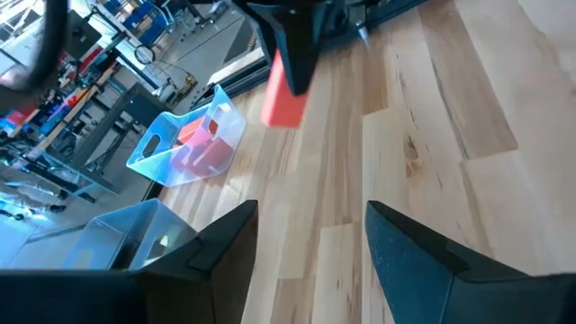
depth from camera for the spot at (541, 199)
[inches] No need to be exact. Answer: roughly 8 in
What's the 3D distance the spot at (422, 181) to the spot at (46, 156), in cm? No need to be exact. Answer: roughly 384 cm
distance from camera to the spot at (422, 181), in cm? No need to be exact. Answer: roughly 26 cm
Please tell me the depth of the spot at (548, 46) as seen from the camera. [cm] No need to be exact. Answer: roughly 27 cm
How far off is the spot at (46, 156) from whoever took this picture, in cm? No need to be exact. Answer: roughly 302 cm
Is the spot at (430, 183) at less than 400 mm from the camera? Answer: yes
